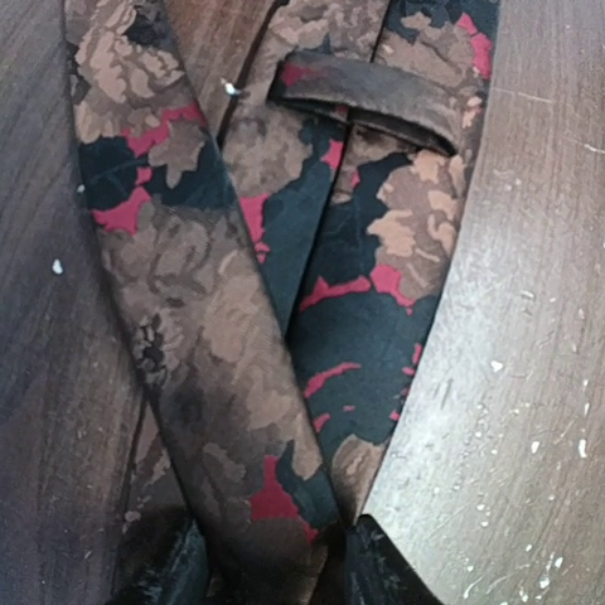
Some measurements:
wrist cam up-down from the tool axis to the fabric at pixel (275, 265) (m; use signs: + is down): -0.057
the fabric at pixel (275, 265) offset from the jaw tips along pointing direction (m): 0.030
